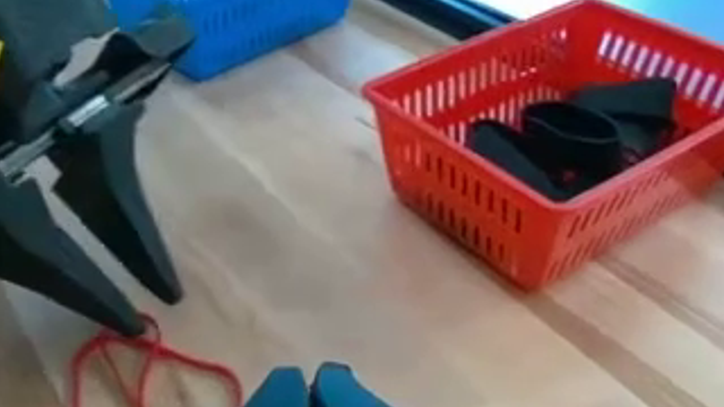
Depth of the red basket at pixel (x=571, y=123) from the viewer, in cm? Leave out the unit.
36
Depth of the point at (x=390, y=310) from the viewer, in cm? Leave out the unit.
30
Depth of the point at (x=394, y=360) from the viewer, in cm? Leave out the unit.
28
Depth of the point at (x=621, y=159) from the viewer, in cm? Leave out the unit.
35
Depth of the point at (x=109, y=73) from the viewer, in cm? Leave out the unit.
29
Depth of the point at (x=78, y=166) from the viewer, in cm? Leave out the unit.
28
